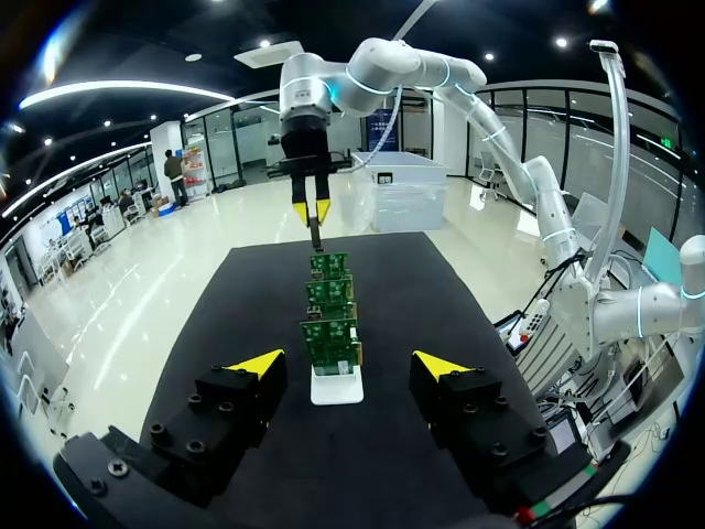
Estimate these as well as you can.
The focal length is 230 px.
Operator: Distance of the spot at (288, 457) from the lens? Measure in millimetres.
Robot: 227mm
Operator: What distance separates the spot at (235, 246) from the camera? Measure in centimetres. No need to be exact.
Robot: 250cm
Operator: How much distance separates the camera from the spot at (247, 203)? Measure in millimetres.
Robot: 3962mm
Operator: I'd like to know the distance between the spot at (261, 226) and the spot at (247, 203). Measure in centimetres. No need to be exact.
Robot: 145cm
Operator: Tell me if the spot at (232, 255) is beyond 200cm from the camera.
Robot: no
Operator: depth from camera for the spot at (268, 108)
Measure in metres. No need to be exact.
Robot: 4.30m
